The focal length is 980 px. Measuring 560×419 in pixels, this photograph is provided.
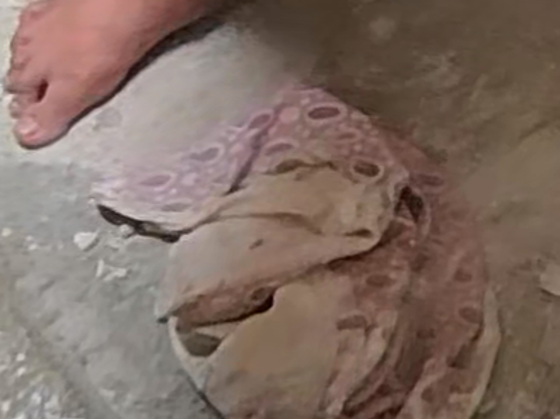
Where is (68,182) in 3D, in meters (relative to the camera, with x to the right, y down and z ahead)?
(-0.141, -0.019, 0.692)

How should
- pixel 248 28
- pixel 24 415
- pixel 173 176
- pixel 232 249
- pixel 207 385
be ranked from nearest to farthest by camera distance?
pixel 24 415, pixel 207 385, pixel 232 249, pixel 173 176, pixel 248 28

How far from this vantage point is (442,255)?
626 mm

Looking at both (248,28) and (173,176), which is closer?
(173,176)

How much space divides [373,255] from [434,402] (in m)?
0.092

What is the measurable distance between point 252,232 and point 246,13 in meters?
0.209

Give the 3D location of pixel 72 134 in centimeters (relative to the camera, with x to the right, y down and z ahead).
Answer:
(-14.1, -5.3, 70.5)

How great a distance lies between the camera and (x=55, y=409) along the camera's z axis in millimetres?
368

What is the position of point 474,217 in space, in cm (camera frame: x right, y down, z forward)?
(13.0, 0.5, 64.2)

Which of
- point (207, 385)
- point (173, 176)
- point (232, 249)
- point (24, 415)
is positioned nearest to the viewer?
point (24, 415)

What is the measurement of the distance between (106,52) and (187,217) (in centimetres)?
14.9

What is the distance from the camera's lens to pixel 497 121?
0.675 meters

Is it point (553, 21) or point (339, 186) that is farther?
point (553, 21)

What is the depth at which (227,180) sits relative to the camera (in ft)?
2.113

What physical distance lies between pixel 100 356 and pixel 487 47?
34.2 cm

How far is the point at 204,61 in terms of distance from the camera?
0.728 meters

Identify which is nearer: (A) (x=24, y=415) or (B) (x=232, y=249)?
(A) (x=24, y=415)

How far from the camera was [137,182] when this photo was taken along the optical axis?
0.672 metres

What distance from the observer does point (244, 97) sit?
72.0 cm

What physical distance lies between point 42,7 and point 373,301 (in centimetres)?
36.1

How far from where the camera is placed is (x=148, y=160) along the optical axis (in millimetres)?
698

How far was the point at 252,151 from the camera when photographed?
0.648 metres

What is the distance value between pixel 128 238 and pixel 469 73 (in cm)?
26.3
